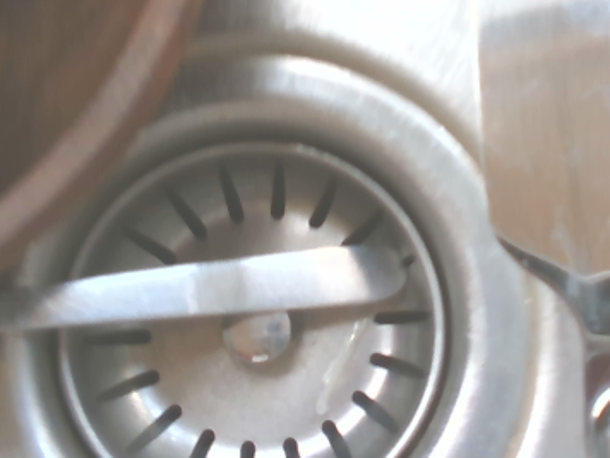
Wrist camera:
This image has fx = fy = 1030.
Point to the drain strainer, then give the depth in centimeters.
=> column 324, row 417, 22.2 centimetres
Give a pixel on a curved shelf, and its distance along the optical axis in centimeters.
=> The camera can't see the curved shelf from here.
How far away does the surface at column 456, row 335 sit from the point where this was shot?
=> about 20.7 centimetres
